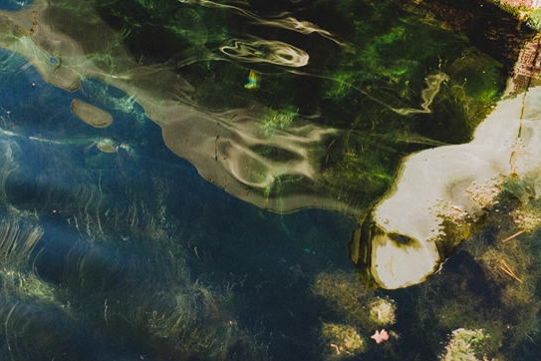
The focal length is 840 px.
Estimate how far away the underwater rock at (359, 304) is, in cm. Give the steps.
Endpoints: (318, 274), (391, 324)
Physical size ≈ 31.4 cm
Size in the image = √((391 - 318)² + (324 - 274)²) = 88 px
Depth = focal length · physical size / size in the image = 840 · 31.4 / 88 = 299.7 cm
